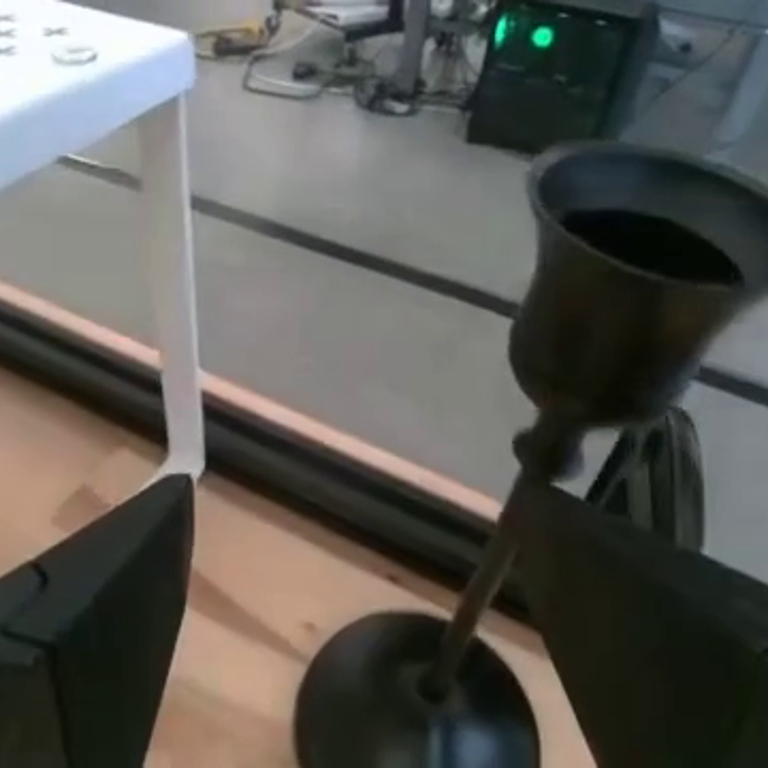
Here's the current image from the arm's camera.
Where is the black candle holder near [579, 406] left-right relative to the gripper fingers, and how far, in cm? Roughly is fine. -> right: 3
